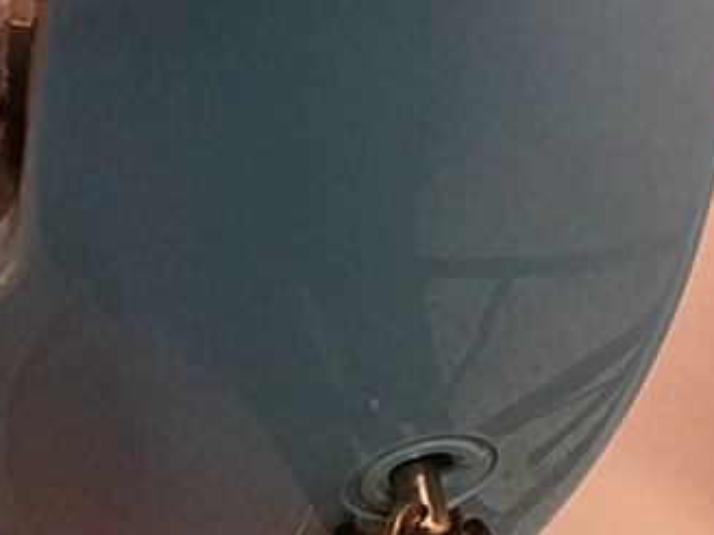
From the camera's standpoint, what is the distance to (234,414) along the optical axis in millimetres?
74

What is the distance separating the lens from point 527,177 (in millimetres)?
63

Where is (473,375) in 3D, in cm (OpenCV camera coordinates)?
(1.2, 1.2, 7.8)

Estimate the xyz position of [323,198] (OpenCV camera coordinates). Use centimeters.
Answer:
(-0.3, -0.6, 6.0)

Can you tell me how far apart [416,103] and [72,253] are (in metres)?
0.031

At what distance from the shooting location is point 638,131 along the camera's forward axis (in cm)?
6.2

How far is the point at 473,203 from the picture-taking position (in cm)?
6.3

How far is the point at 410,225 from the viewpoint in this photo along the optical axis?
2.51 inches

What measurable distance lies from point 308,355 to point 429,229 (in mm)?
18

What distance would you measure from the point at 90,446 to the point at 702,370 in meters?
0.565

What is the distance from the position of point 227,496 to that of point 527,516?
4.4 centimetres

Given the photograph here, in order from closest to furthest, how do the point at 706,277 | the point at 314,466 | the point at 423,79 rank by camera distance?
the point at 423,79 < the point at 314,466 < the point at 706,277

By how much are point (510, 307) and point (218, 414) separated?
0.031 metres

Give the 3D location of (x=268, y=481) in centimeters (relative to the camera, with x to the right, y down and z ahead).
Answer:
(-1.0, 2.4, 8.2)

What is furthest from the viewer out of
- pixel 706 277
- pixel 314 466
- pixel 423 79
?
pixel 706 277

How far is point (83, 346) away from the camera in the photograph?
0.215 feet

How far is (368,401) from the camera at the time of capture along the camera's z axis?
7.7 cm

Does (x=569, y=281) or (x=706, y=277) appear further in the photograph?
(x=706, y=277)

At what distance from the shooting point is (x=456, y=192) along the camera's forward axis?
6.2cm

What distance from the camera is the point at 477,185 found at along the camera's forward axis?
62 mm

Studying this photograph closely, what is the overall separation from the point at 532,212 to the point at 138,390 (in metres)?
0.041

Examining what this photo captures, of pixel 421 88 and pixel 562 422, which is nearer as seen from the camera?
pixel 421 88

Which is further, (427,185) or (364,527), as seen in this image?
(364,527)
